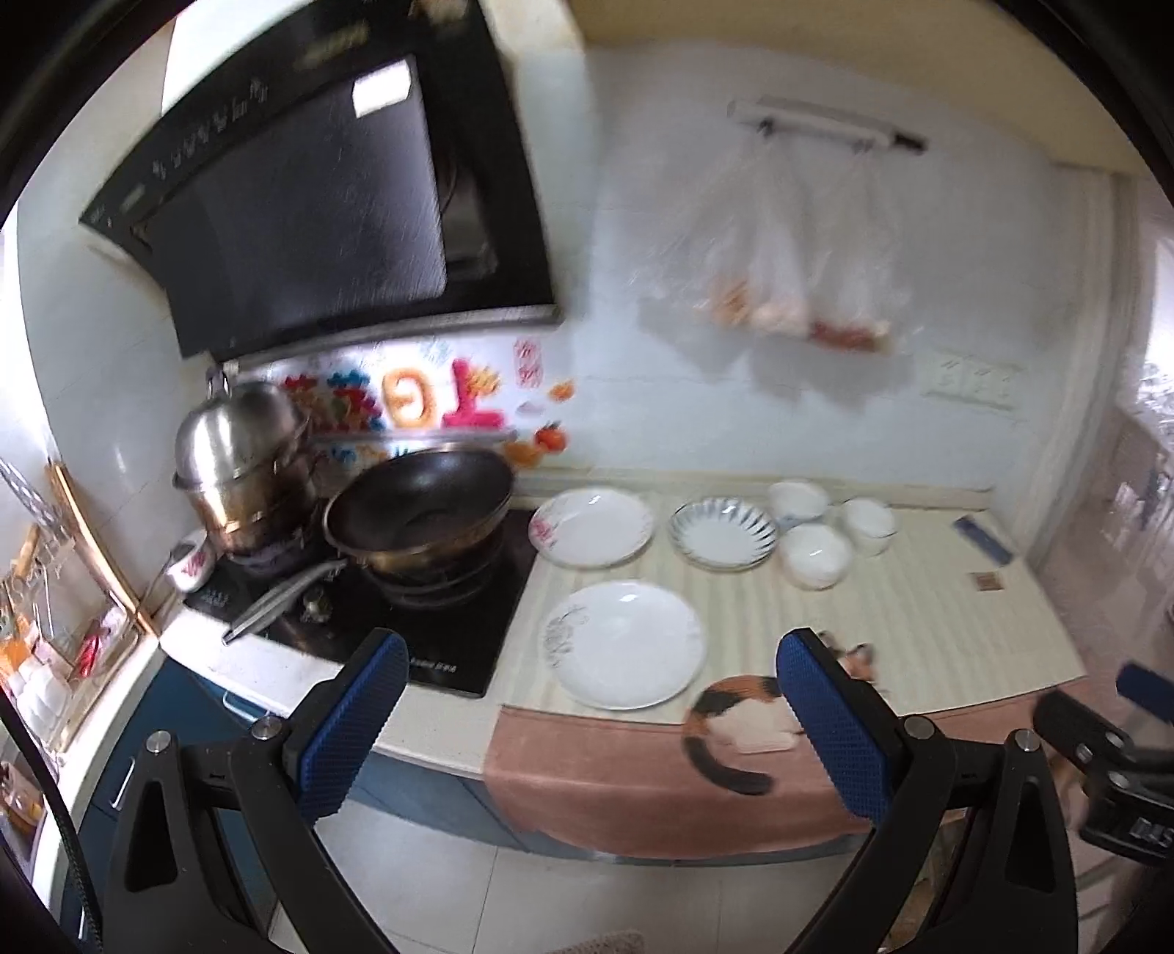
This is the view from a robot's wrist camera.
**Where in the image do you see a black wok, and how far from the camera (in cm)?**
423,511, 71.2 centimeters

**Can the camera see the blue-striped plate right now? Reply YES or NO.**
YES.

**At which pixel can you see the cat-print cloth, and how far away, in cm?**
734,727, 44.9 centimeters

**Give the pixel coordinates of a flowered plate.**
591,527

